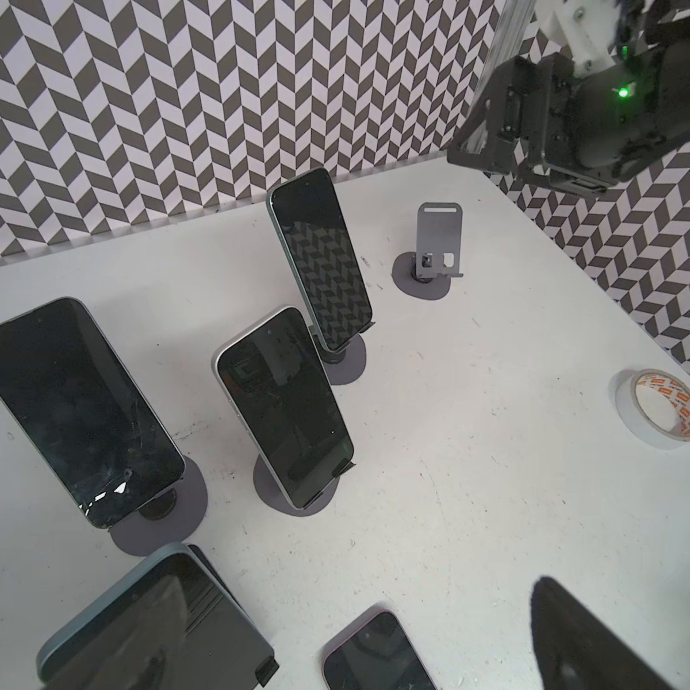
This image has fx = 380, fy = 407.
- Is the fingertip distance to the teal-edged phone near [161, 621] shorter than 0.02 m? Return a boolean.
- false
